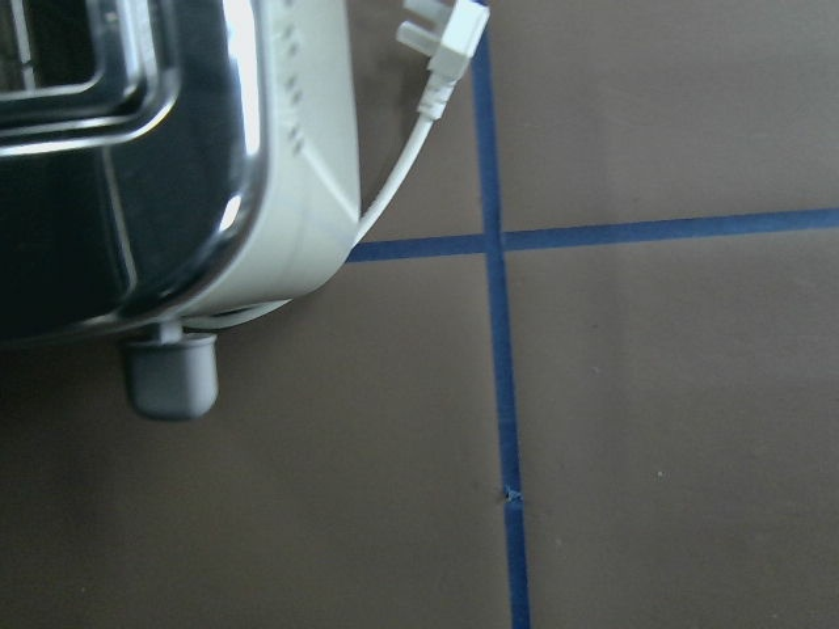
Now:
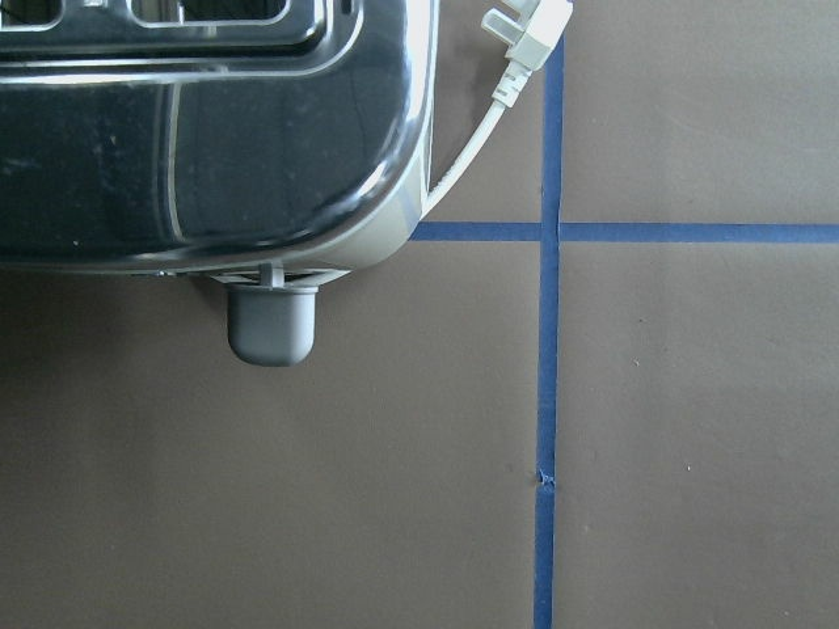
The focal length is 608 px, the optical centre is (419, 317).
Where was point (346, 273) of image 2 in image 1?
[285, 302]
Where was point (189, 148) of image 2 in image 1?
[19, 225]
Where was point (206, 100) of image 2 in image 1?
[28, 174]
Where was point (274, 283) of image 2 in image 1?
[165, 339]
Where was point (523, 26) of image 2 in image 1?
[438, 36]
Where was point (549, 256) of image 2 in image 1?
[495, 267]
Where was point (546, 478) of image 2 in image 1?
[512, 494]
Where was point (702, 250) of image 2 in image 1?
[652, 249]
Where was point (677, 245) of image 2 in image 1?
[626, 246]
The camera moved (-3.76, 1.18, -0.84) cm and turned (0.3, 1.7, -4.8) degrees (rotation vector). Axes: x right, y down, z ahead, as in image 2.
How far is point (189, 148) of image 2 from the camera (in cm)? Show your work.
Same point in image 1: (19, 225)
Lens distortion: small
With the camera's turn undone = (19, 225) rotated by (-0.3, -1.7, 4.8) degrees = (2, 192)
Shift in x = 2 − 189 = -187 px
Pixels from centre = 2 − 419 = -417 px
Depth = (focal length × move right − pixels from centre × move ahead) ÷ shift = (608 × (-3.76) − (-417) × (-0.84)) ÷ (-187) = (-2286.08 − 350.28) ÷ (-187) = -2636.36 ÷ (-187) = 14.1 cm
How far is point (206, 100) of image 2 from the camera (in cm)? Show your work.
Same point in image 1: (28, 174)
Lens distortion: small
With the camera's turn undone = (28, 174) rotated by (-0.3, -1.7, 4.8) degrees = (16, 141)
Shift in x = 16 − 206 = -190 px
Pixels from centre = 16 − 419 = -403 px
Depth = (focal length × move right − pixels from centre × move ahead) ÷ shift = (608 × (-3.76) − (-403) × (-0.84)) ÷ (-190) = (-2286.08 − 338.52) ÷ (-190) = -2624.6 ÷ (-190) = 13.8 cm
